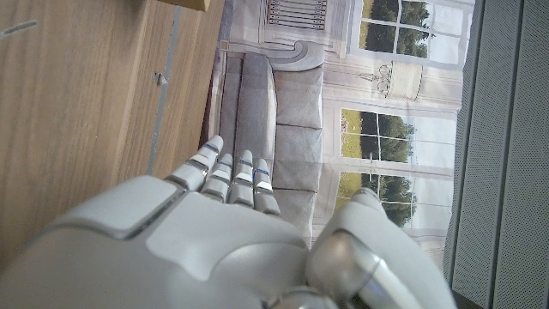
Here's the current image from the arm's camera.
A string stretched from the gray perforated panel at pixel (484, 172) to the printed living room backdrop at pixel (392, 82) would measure 1013mm.
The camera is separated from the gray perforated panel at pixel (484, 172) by 1122mm.
